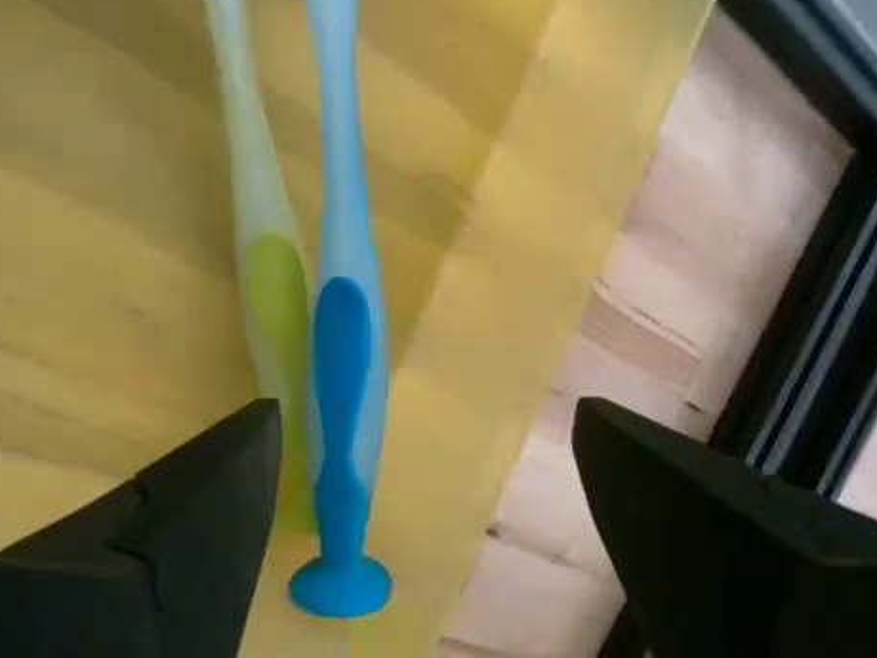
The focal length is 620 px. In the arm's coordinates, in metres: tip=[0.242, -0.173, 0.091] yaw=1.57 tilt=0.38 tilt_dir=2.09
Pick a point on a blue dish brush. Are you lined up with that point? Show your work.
Blue dish brush: pixel (338, 353)
Spot straight below the gripper: (341, 346)
Gap right in the image: about -0.001 m
Gap up in the image: about -0.002 m
Image right, in the arm's axes = (cos(yaw), sin(yaw)) = (cos(1.57), sin(1.57)) = (0.001, 1.000)
Image up, in the arm's axes = (-sin(yaw), cos(yaw)) = (-1.000, 0.001)
Move = gap right * image right + gap up * image up = -0.001 * (0.001, 1.000) + (-0.002) * (-1.000, 0.001) = (0.002, -0.001) m
Goal = tip + move = (0.242, -0.173) + (0.002, -0.001) = (0.244, -0.174) m
Length of the move = sqrt(0.002^2 + (-0.001)^2) = 0.002 m
Lined up (within 0.02 m)? 0.002 < 0.02, so yes
